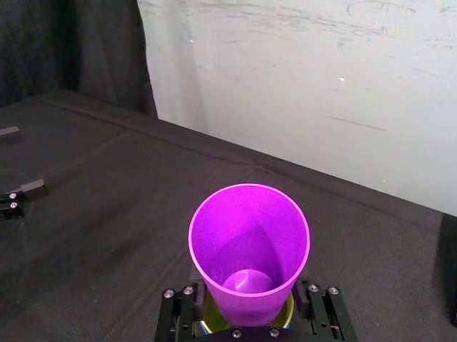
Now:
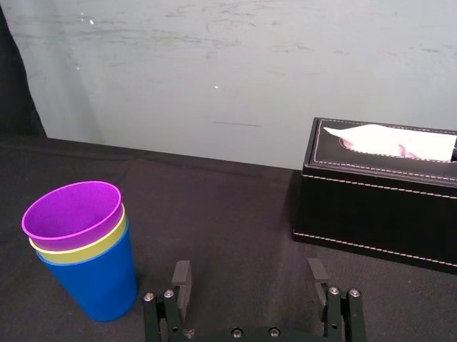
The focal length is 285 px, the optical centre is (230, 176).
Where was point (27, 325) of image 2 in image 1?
out of view
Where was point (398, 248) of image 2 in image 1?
out of view
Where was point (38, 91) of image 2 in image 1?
[150, 59]
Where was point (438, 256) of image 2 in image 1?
out of view
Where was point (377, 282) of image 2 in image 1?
out of view
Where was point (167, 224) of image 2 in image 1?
hidden
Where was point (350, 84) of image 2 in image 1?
out of view
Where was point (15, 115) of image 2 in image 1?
[131, 86]
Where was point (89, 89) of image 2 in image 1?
[200, 64]
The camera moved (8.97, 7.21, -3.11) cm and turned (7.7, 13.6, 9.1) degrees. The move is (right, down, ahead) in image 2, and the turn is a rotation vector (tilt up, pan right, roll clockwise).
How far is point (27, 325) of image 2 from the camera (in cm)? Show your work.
Match in image 1: out of view, so can't triangulate
Depth by eye ≈ 23.6 cm
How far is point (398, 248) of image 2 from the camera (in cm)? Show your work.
Match in image 1: out of view, so can't triangulate
Depth by eye ≈ 27.3 cm
